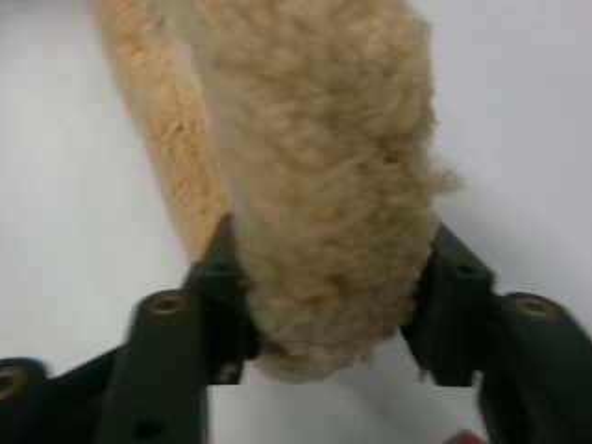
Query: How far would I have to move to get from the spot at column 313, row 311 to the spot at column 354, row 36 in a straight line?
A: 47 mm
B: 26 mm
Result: A
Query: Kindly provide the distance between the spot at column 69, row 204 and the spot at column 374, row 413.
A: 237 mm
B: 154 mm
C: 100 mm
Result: B
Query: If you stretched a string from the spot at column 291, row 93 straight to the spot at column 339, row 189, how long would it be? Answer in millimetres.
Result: 17 mm.
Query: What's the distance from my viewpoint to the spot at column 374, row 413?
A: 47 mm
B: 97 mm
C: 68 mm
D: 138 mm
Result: D
